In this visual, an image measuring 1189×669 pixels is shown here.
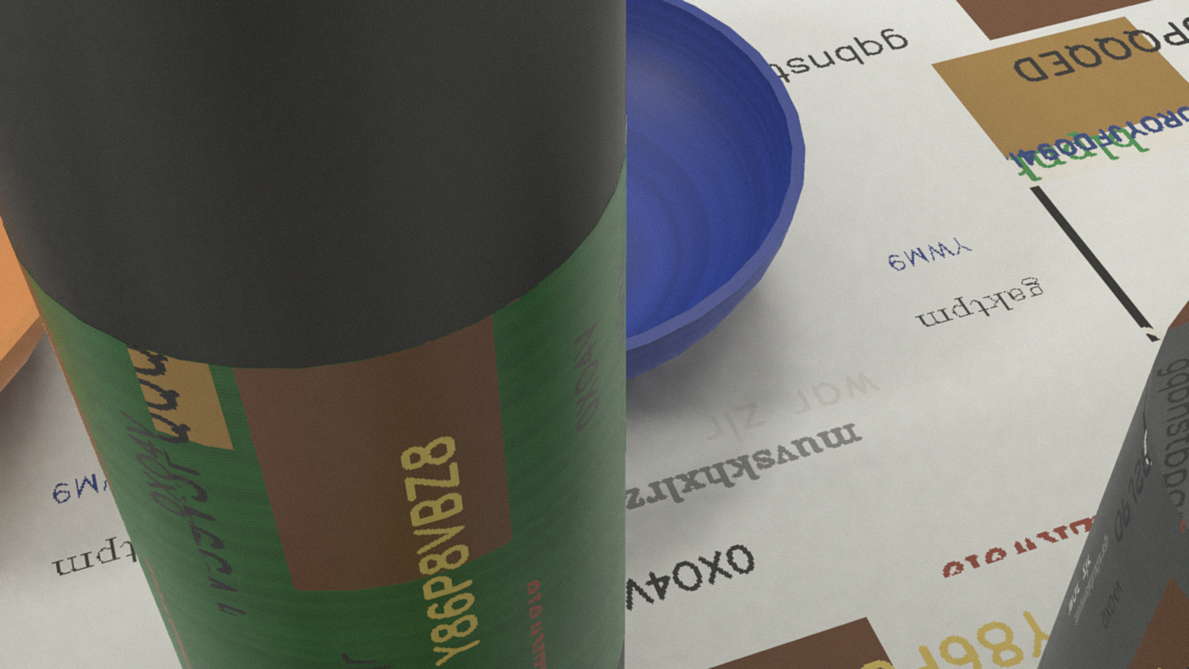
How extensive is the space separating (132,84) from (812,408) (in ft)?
0.777

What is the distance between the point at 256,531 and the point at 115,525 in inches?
6.26

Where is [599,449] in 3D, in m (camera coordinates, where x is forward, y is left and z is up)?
(0.214, -0.001, -0.016)

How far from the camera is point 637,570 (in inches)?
12.97

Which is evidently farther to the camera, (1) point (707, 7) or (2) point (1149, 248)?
(1) point (707, 7)

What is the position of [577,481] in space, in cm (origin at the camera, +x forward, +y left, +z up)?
(21.1, 0.2, -2.0)

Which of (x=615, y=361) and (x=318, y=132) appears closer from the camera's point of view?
(x=318, y=132)

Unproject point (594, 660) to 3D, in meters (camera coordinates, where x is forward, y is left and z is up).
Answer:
(0.251, 0.000, -0.051)

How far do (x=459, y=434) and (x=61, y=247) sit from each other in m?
0.049

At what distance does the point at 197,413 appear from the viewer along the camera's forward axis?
0.580 ft

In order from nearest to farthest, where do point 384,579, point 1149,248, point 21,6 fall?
point 21,6, point 384,579, point 1149,248

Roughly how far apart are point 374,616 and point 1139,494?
0.098 m

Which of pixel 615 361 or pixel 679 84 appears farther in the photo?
pixel 679 84

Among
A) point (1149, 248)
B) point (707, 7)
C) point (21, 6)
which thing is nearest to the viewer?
point (21, 6)

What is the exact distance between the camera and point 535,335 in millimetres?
182

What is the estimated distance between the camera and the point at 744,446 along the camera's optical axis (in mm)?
351

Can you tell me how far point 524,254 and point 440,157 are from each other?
0.021 meters

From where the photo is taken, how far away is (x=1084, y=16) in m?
0.452

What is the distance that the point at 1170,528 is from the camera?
18.5cm

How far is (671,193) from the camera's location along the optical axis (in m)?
0.394

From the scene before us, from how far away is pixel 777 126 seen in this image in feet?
1.209

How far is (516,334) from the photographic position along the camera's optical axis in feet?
0.589

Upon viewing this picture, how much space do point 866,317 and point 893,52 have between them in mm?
102
